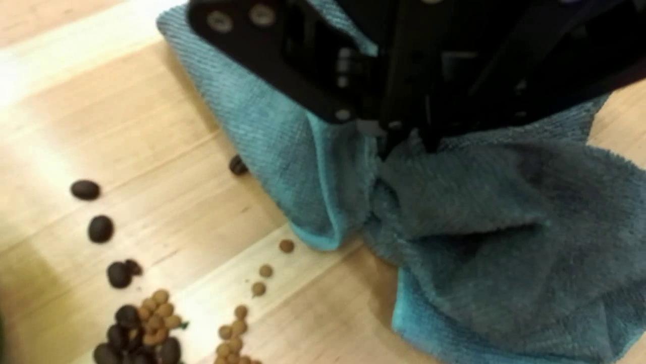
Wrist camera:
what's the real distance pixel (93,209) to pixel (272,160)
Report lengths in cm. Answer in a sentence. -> A string stretched from pixel (93,209) to pixel (272,160) would measure 10.1 centimetres.
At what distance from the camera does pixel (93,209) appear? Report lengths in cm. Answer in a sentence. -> Seen from the camera, pixel (93,209) lies at a depth of 19.5 centimetres.
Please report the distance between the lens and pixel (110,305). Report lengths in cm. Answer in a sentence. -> Seen from the camera, pixel (110,305) lies at a depth of 18.2 centimetres.
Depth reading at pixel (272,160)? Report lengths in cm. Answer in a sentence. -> The picture puts pixel (272,160) at a depth of 18.0 centimetres.
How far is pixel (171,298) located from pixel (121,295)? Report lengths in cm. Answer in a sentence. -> The straight-line distance between pixel (171,298) and pixel (121,295) is 2.4 centimetres.
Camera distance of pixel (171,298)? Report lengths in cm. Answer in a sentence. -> Seen from the camera, pixel (171,298) lies at a depth of 18.6 centimetres.
